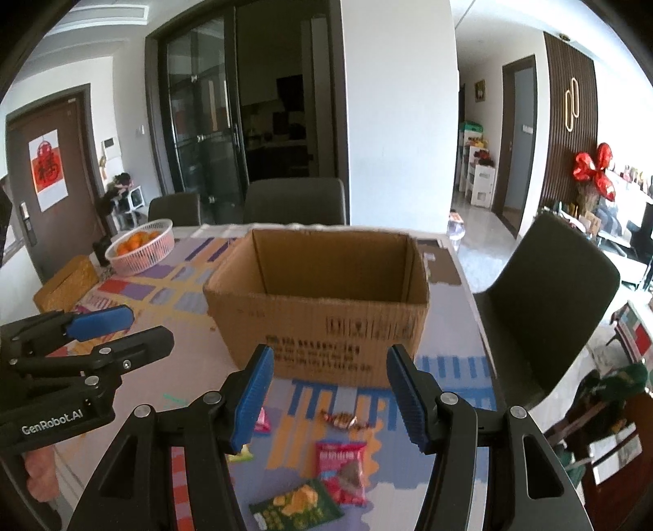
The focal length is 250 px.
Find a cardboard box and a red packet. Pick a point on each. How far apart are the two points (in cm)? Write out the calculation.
Cardboard box: at (329, 286), depth ≈ 37.4 cm
Red packet: at (338, 460), depth ≈ 20.9 cm
Gap across the image ≈ 17.4 cm
Depth gap = 37.4 - 20.9 = 16.5 cm
Total distance = sqrt(gap across the image^2 + depth gap^2) = sqrt(17.4^2 + 16.5^2) = 24.0 cm
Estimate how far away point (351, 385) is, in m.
0.292
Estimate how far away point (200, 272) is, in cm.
54.0
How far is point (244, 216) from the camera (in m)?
0.809
